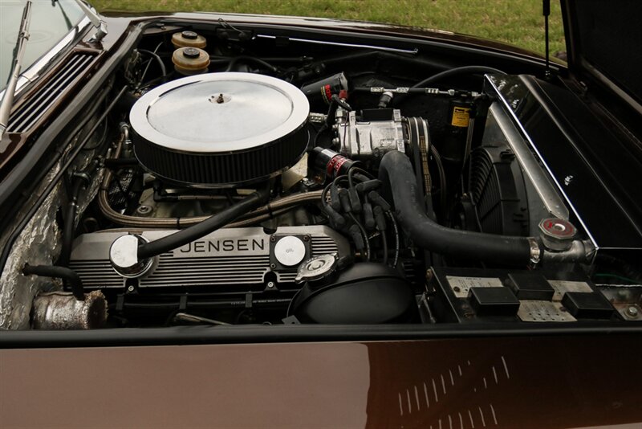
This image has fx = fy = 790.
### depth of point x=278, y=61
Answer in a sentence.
The depth is 7.1 feet.

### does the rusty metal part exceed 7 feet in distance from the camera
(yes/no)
No

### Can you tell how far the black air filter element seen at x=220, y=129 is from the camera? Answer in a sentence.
I'd say 5.1 feet.

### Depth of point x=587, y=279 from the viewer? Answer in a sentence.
The depth is 4.4 feet.

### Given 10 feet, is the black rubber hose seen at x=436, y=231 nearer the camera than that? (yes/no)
Yes

